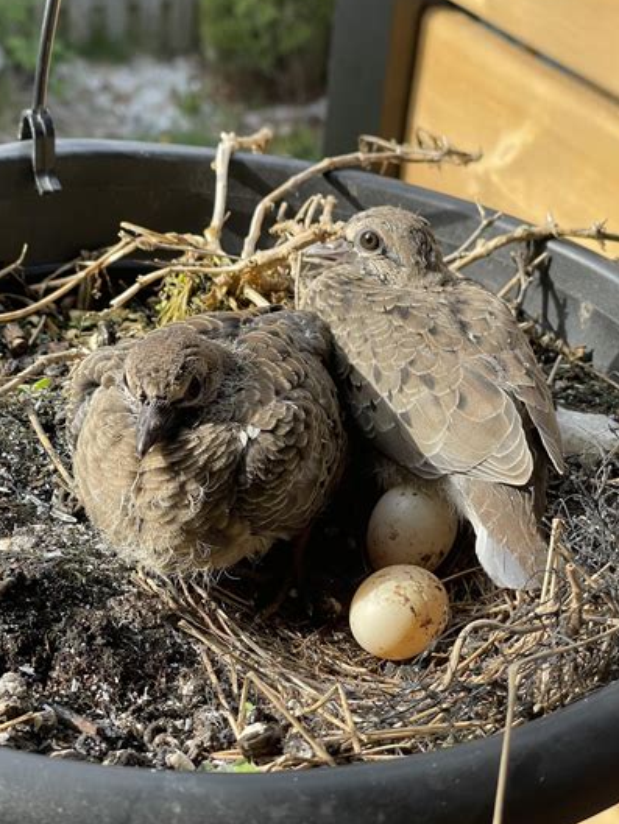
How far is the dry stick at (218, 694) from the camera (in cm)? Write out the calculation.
Endpoints: (199, 647), (239, 737)
True size ≈ 2.4 cm
Apparent size = √((239 - 199)² + (737 - 647)²) = 98 px
Focal length ≈ 940 px
Distance from the camera = focal length · true size / apparent size = 940 · 2.4 / 98 = 23.0 cm
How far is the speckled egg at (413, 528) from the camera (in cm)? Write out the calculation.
Endpoints: (367, 527), (458, 527)
True size ≈ 2.6 cm
Apparent size = 458 - 367 = 91 px
Distance from the camera = focal length · true size / apparent size = 940 · 2.6 / 91 = 26.9 cm
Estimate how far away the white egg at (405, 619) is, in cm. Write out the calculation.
Endpoints: (348, 613), (450, 613)
True size ≈ 2.7 cm
Apparent size = 450 - 348 = 102 px
Distance from the camera = focal length · true size / apparent size = 940 · 2.7 / 102 = 24.9 cm
